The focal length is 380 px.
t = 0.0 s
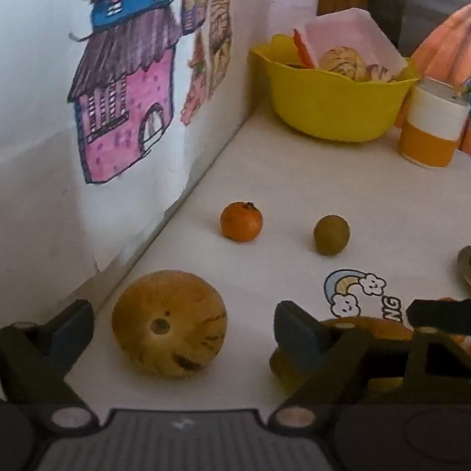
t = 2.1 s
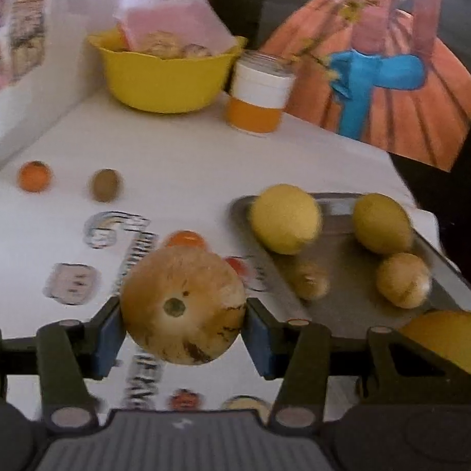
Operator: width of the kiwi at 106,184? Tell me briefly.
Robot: I'd put it at 0.030 m.
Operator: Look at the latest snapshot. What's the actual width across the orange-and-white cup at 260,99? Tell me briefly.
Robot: 0.081 m
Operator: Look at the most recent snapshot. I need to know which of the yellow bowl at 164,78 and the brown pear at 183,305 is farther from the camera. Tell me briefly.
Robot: The yellow bowl is more distant.
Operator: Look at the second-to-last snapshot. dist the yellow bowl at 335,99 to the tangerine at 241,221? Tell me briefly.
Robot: 0.211 m
